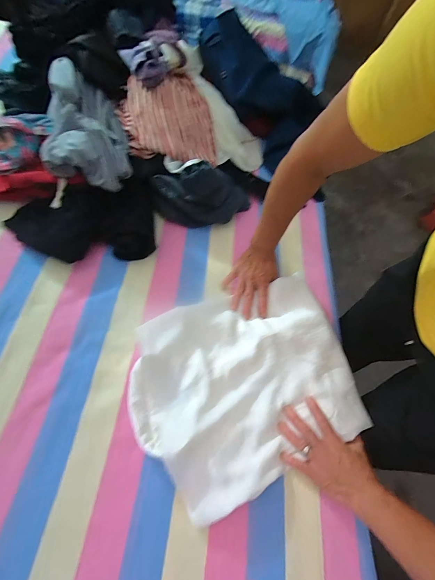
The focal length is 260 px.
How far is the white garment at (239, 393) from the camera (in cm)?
44.9
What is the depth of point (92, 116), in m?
0.478
